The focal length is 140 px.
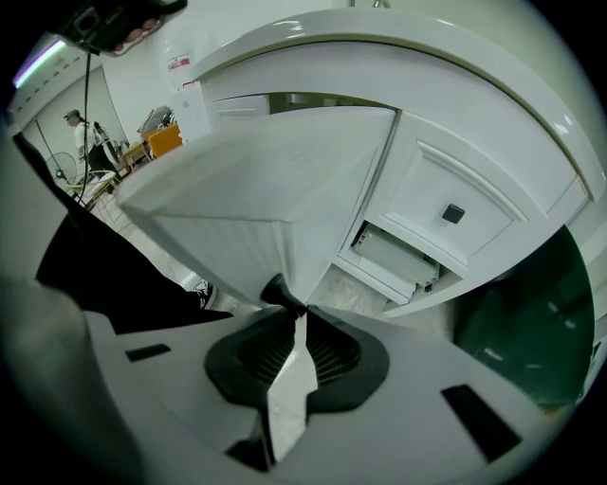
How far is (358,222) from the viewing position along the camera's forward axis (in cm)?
33.5

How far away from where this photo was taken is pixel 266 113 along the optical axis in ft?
0.89

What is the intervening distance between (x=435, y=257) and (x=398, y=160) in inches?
8.25

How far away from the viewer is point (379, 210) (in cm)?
26.5

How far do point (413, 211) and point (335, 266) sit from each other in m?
0.52

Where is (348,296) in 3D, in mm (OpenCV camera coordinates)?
(207, 269, 615)

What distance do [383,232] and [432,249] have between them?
0.13m

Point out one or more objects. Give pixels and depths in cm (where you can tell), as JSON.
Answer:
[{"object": "dark handle", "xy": [276, 291]}, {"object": "door panel", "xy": [270, 205]}, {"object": "open cabinet", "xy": [394, 254], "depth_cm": 35.5}]

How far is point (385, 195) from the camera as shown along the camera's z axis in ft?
0.78

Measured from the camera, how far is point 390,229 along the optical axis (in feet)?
0.89

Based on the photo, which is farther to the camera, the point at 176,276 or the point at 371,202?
the point at 176,276

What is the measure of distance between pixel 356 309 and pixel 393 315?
0.552ft

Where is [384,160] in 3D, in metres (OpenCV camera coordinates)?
(0.132, -0.128, 0.199)

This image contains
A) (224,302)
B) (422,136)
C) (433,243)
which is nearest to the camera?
(422,136)

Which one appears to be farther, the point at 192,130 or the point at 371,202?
the point at 192,130

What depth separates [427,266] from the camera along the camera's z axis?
0.31 metres

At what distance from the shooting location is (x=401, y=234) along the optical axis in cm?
26.0

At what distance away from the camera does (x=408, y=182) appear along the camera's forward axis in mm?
195
